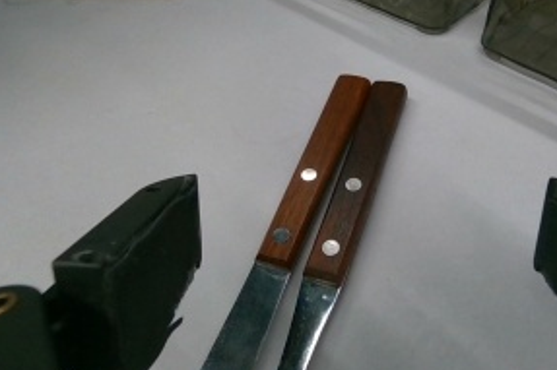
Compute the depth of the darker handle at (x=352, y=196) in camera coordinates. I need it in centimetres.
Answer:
around 15.0 centimetres
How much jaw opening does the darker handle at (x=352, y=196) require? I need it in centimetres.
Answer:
around 1.3 centimetres
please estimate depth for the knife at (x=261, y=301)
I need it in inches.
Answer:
around 5.1 inches
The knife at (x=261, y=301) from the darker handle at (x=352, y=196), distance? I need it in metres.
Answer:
around 0.047 metres
